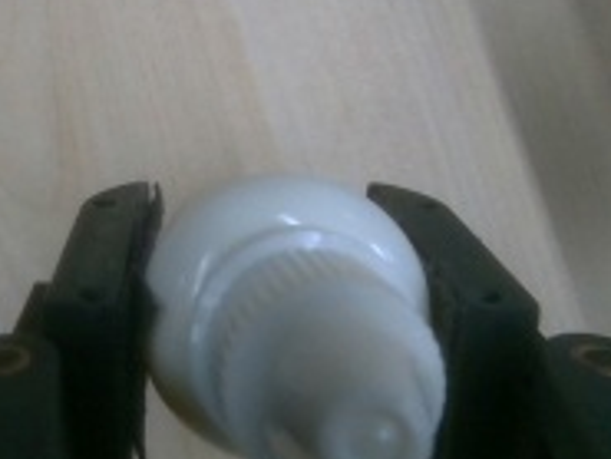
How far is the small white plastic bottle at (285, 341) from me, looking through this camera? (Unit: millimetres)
Approx. 68 millimetres.
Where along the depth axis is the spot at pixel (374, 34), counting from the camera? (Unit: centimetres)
Approx. 14.8 centimetres.
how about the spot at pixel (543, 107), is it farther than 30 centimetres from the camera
No.
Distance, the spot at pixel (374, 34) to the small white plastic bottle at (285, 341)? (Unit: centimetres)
Approx. 9.6 centimetres.
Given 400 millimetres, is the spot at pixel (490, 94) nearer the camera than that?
Yes.
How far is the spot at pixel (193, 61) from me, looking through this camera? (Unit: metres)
Approx. 0.141 metres.
